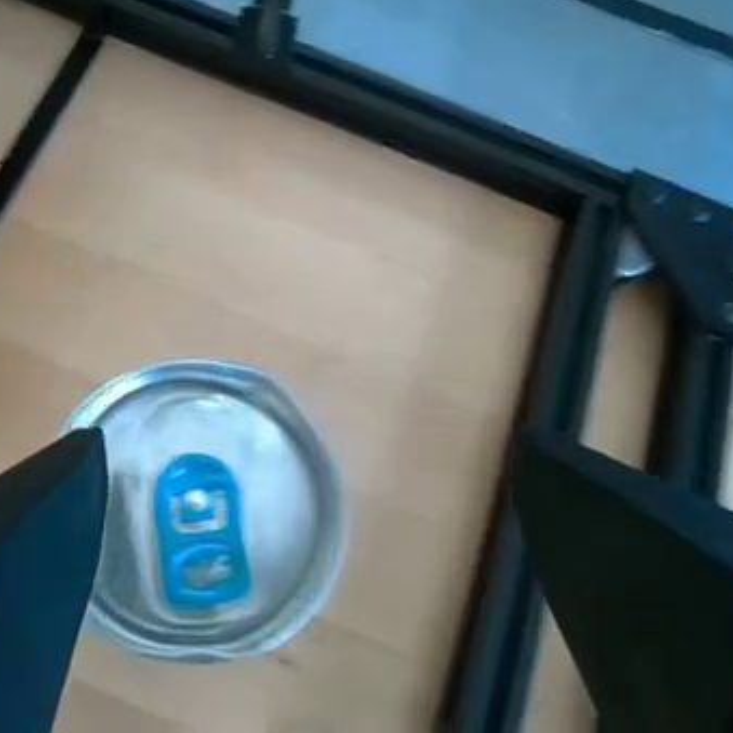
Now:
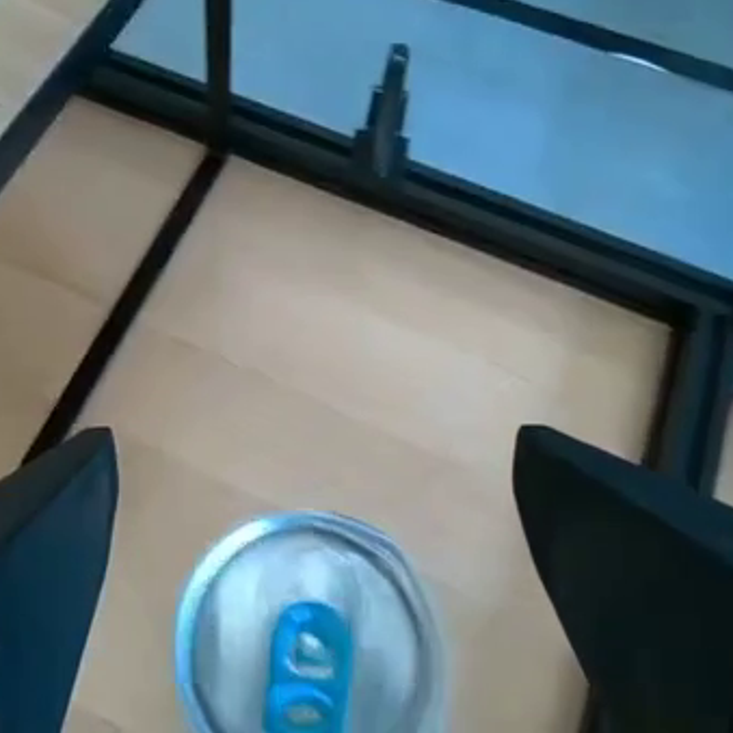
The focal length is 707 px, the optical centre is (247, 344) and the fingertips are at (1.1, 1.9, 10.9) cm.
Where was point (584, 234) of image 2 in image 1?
[477, 122]
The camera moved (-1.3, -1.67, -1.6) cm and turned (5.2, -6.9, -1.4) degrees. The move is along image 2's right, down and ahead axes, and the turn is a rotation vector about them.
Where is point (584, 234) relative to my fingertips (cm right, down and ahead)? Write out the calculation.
Same point in image 1: (477, 122)
Lens distortion: small
With the camera's turn undone = (477, 122) rotated by (-5.2, 6.9, 1.4) degrees = (573, 189)
Shift in y = 189 − 234 = -45 px
Pixels from centre = 189 − 344 = -155 px
Depth = (focal length × move down − pixels from centre × move ahead) / shift = (707 × (-1.67) − (-155) × (-1.6)) / (-45) = (-1180.69 − 248) / (-45) = -1428.69 / (-45) = 31.7 cm
Right of the camera ≈ 15.3 cm
Down from the camera ≈ -5.0 cm
From the fingertips = (right, down, depth) − fingertips = (15.3, -5.0, 31.7) − (1.1, 1.9, 10.9) = (14.2, -6.9, 20.8) cm
Between the fingers? no
